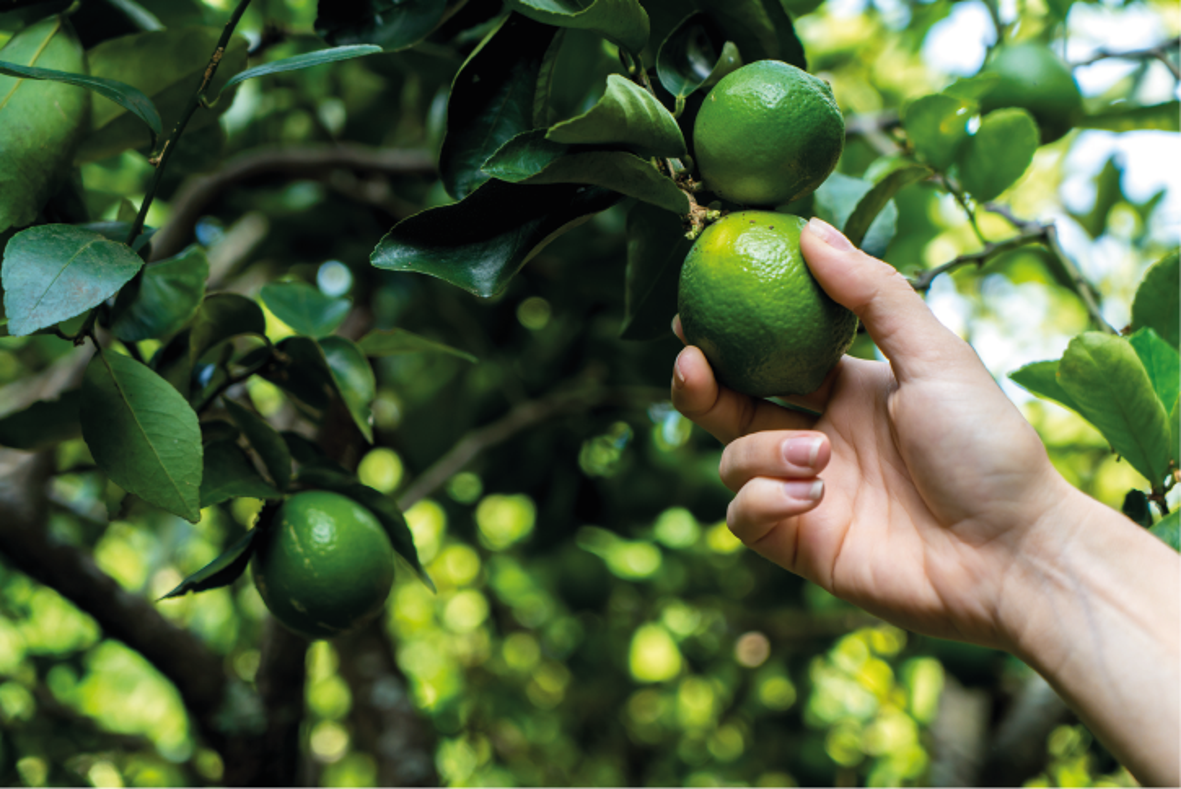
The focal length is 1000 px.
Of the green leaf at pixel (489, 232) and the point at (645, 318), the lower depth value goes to the green leaf at pixel (489, 232).
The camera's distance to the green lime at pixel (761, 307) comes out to 312 millimeters.
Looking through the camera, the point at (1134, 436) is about 343 millimeters away.
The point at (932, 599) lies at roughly 372 millimeters from the camera.
